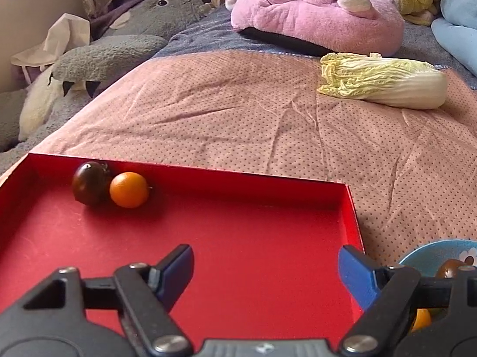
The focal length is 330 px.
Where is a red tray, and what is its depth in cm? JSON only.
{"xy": [218, 218], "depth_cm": 28.5}
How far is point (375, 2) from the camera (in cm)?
54.9
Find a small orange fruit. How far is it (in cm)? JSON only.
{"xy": [129, 189], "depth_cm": 26.9}
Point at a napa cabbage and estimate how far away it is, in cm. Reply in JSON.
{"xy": [384, 83], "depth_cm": 45.2}
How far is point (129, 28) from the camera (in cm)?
106.6
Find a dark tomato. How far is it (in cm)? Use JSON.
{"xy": [91, 183], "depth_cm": 26.1}
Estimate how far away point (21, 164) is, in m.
0.264
